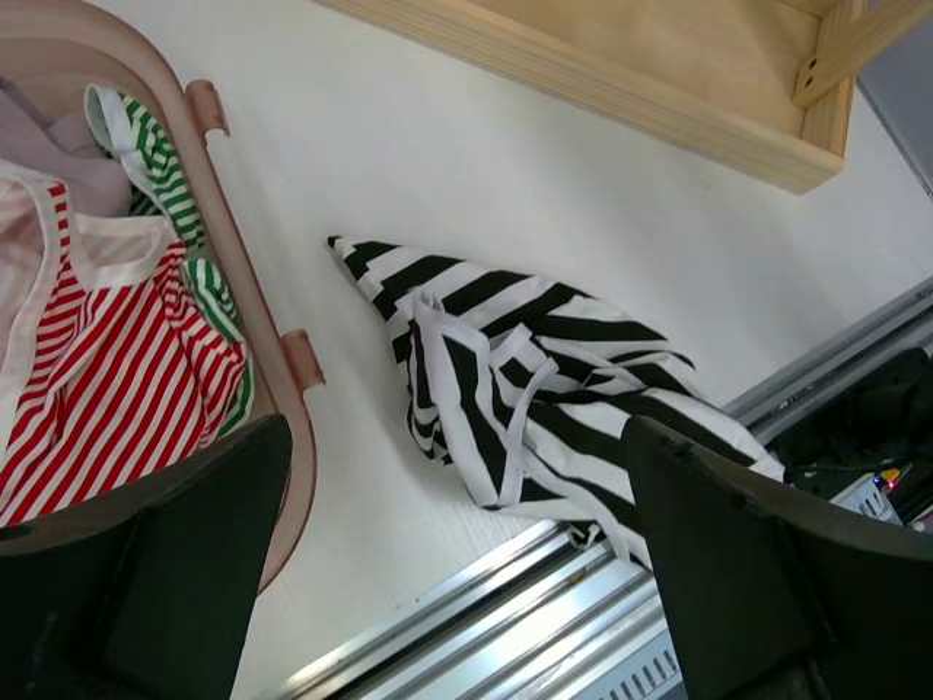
1. L/R offset to the cloth near (529, 375) from the tips, in centimeters? Just the number. Count right as positive.
4.6
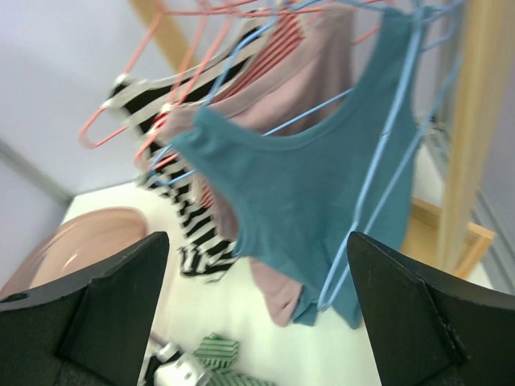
2. L/R offset to the cloth near (292, 186) from the tips, in centimeters? Just the number. Use signs: + is right.
4.6
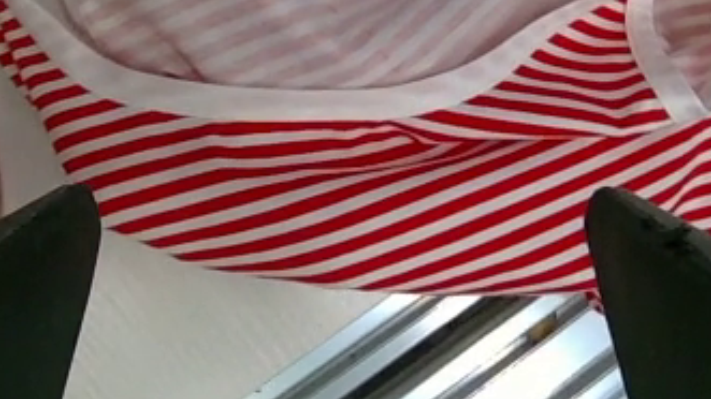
3. L/R offset to the cloth near (359, 76) from the tips, in centimeters? Just the number. Use signs: + is right.
0.1
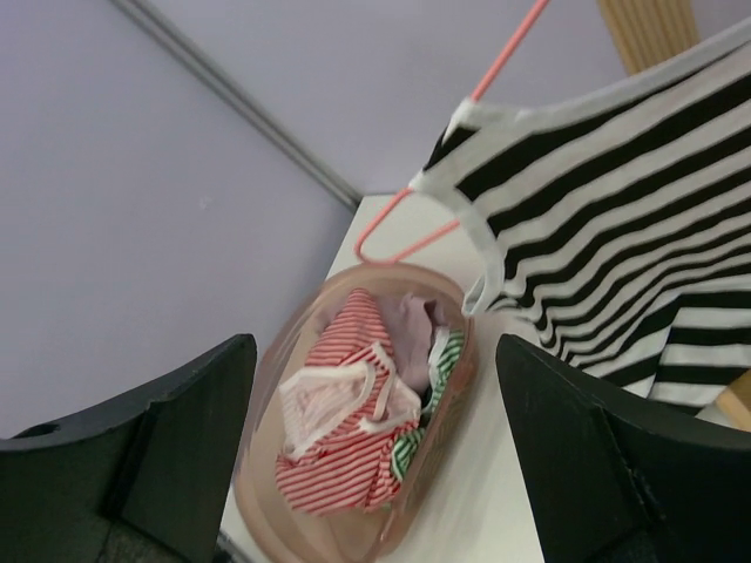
4. L/R offset to the cloth near (601, 204) from the tips, in centimeters? Just the number. Use signs: + is right.
14.3
